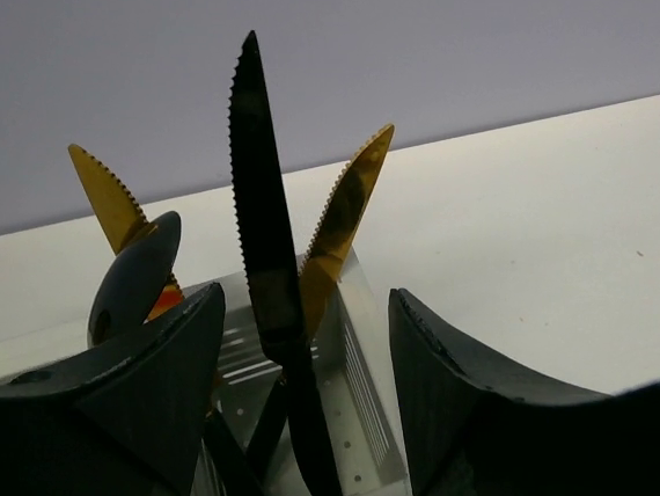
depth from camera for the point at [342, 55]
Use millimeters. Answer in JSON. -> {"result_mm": 304}
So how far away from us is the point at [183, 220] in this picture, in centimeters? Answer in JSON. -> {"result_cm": 35.7}
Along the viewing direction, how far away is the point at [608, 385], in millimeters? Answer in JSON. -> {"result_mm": 279}
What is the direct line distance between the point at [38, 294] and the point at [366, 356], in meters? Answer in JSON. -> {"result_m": 0.280}
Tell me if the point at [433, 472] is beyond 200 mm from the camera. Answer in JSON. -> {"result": false}
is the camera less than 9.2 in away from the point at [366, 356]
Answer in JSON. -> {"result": true}
